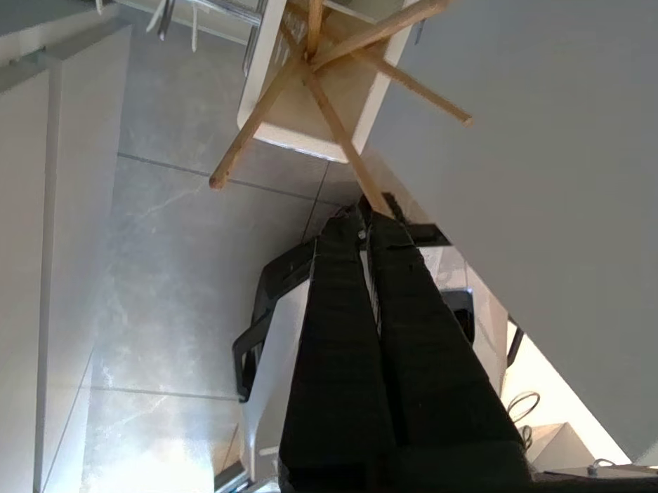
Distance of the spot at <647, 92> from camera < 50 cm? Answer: Yes.
